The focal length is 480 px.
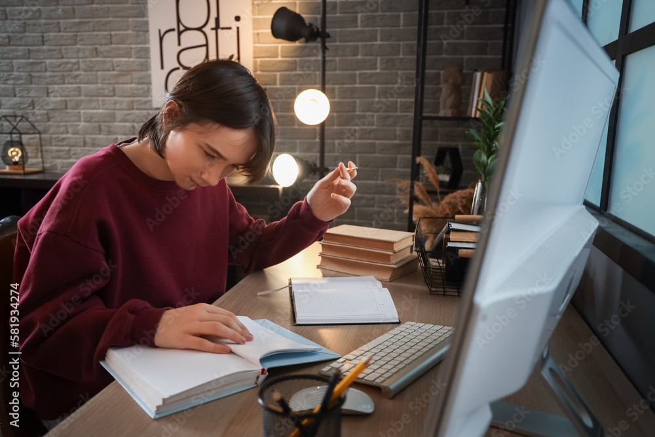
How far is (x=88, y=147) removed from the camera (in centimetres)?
314

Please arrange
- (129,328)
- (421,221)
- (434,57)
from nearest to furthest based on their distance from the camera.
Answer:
(129,328) < (421,221) < (434,57)

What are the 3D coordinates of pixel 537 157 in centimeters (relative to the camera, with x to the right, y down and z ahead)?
(15, -4, 35)

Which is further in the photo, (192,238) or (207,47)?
(207,47)

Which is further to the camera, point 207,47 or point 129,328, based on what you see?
point 207,47

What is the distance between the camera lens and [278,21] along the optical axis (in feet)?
7.88

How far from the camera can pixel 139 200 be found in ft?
3.34

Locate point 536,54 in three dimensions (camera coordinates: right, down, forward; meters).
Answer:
(0.13, -0.10, 0.30)

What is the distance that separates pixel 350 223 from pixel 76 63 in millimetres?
2012

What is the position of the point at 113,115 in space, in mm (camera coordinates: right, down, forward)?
(-1369, -658, 3074)

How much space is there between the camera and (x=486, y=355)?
328 millimetres

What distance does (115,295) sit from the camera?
0.97 m

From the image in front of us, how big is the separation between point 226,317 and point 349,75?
2244 millimetres

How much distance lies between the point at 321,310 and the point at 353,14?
2190 mm

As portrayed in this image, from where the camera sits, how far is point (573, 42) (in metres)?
0.36

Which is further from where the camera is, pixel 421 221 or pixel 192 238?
pixel 421 221

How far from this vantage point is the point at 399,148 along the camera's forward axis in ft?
9.21

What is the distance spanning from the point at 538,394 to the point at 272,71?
251 centimetres

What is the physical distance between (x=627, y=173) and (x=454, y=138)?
1.71 metres

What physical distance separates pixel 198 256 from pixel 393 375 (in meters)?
0.64

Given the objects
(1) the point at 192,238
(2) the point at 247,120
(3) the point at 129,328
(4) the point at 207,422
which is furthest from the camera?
(1) the point at 192,238

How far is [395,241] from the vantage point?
4.00 ft

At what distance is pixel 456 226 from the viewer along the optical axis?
1.16m
